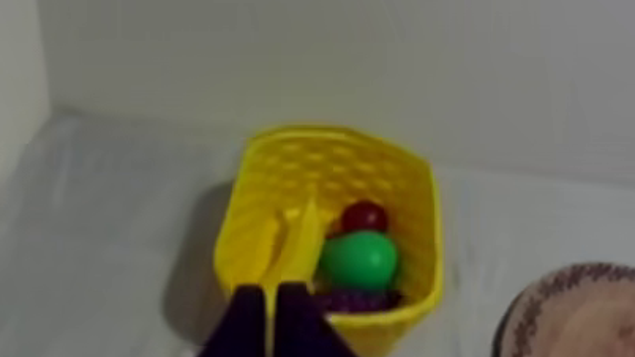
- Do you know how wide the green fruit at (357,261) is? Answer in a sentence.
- Side to side, the width of the green fruit at (357,261) is about 76 millimeters.
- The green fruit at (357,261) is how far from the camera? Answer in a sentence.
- The depth at the green fruit at (357,261) is 573 millimeters.
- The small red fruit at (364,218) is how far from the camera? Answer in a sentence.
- From the lens, the small red fruit at (364,218) is about 632 millimeters away.
